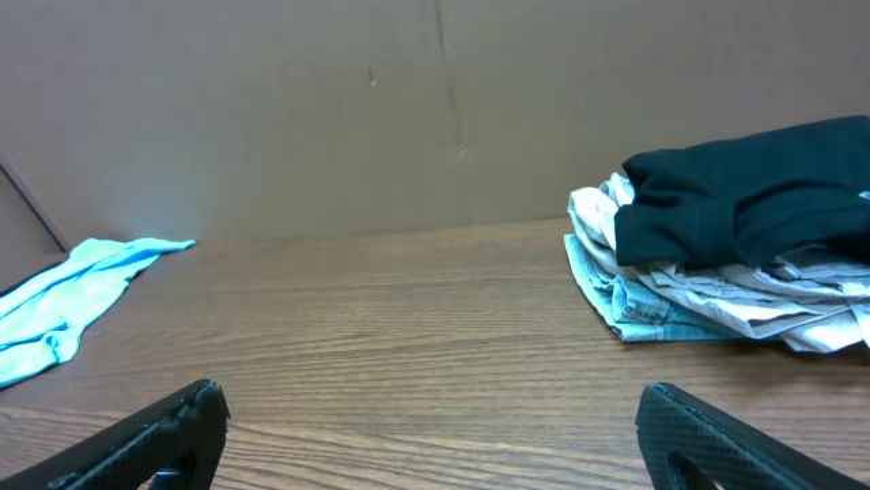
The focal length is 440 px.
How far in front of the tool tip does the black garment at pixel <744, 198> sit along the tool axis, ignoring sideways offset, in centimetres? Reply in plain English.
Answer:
Approximately 21.5 cm.
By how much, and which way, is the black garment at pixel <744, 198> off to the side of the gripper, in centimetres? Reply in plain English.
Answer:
Something like 21.3 cm to the right.
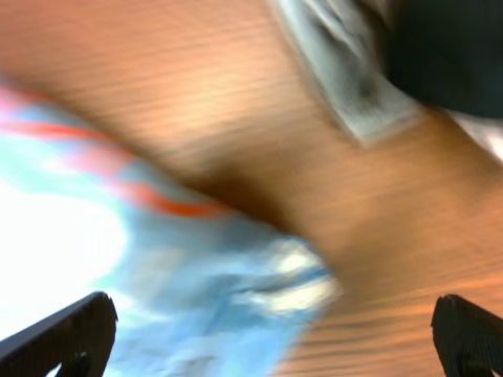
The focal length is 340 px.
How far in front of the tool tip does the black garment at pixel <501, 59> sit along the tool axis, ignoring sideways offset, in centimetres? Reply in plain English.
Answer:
Approximately 2.9 cm.
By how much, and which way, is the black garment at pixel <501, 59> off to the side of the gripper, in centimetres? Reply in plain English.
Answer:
Something like 6.4 cm to the right.
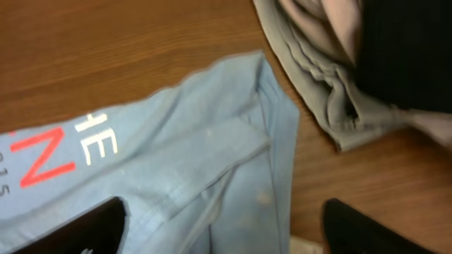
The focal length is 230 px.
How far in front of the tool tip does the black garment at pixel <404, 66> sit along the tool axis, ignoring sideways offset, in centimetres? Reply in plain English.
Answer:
Approximately 3.1 cm.
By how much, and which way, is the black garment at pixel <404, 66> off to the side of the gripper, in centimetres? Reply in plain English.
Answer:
Something like 8.0 cm to the right.
